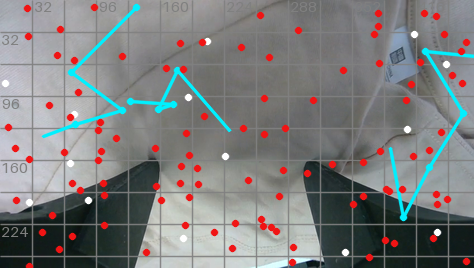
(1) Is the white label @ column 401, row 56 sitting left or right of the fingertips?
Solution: right
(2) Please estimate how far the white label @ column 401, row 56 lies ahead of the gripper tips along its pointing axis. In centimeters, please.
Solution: 1.1
